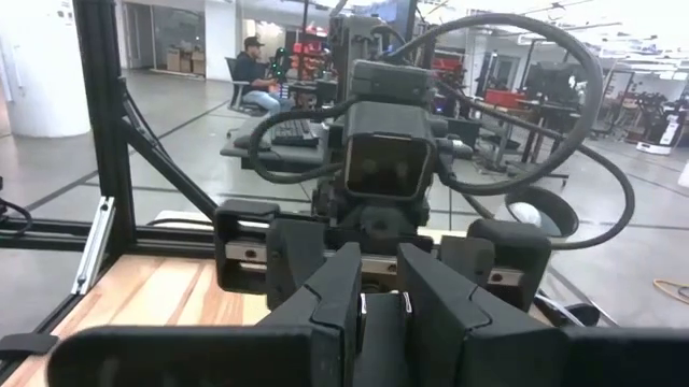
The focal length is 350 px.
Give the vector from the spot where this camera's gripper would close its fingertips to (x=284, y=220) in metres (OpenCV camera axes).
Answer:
(-0.043, -0.005, 0.075)

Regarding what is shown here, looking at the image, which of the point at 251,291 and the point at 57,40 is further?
the point at 57,40

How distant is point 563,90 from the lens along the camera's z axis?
456.8cm

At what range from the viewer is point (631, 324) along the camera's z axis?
81.50 inches

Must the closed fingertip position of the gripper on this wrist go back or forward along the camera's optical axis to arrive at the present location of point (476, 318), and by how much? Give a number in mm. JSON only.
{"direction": "back", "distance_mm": 47}

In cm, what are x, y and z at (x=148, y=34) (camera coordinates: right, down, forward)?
(-291.1, -236.5, 510.5)

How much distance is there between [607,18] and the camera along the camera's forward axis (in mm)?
4328

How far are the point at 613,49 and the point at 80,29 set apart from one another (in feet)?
19.05

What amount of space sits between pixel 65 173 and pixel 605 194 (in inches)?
228.49

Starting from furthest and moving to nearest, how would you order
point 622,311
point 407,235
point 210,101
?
point 210,101
point 622,311
point 407,235

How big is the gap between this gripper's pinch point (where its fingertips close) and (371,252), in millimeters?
98

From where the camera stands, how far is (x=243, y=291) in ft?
0.71

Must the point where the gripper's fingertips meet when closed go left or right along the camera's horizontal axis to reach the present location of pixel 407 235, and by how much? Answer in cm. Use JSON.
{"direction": "right", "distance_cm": 2.6}

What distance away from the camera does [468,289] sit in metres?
0.07

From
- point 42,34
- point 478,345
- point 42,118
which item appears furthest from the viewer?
point 42,118

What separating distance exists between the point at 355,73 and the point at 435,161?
0.09 metres

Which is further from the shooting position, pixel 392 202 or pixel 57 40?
pixel 57 40

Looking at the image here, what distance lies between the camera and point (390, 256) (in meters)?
0.21

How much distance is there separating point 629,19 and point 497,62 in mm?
1511

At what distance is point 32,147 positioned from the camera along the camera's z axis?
360.7 centimetres

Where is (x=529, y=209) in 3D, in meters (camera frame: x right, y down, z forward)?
(0.288, 0.021, 0.549)

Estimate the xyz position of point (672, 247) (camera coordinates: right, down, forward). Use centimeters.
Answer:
(296.8, 47.5, 316.4)

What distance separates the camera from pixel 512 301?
0.675ft

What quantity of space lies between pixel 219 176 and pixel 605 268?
329.8 centimetres

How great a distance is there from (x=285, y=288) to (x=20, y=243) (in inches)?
25.65

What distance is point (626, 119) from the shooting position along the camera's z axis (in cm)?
473.8
